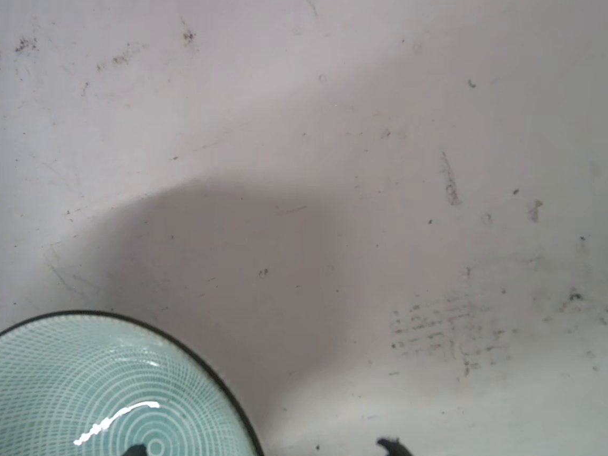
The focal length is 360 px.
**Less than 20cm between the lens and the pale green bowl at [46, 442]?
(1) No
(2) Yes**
2

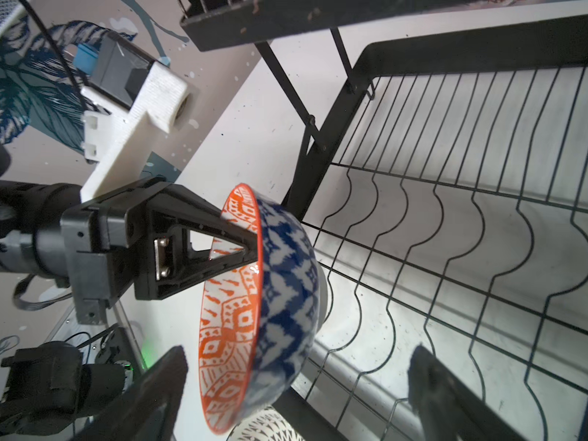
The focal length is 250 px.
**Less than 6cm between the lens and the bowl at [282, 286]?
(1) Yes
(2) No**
2

